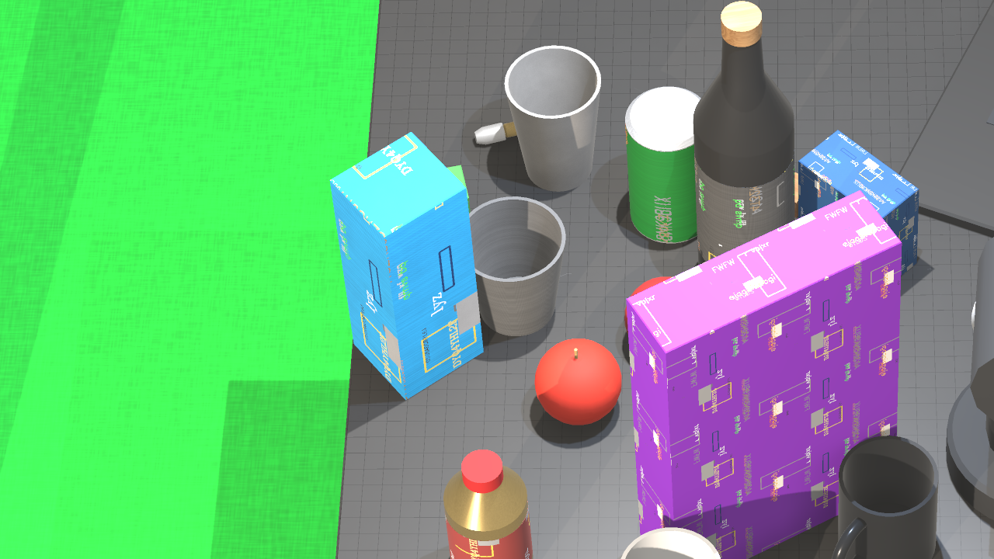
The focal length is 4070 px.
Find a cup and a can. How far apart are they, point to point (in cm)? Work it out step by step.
Cup: at (516, 263), depth ≈ 320.8 cm
Can: at (662, 164), depth ≈ 315.3 cm
Difference in the image plane ≈ 13.6 cm
Depth difference = 320.8 - 315.3 = 5.5 cm
Total distance = √(difference in the image plane² + depth difference²) = √(13.6² + 5.5²) = 14.7 cm
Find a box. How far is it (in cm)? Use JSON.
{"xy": [765, 377], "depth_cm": 287.9}
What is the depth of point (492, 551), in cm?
298.7
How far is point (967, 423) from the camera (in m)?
3.065
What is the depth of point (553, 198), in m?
3.270
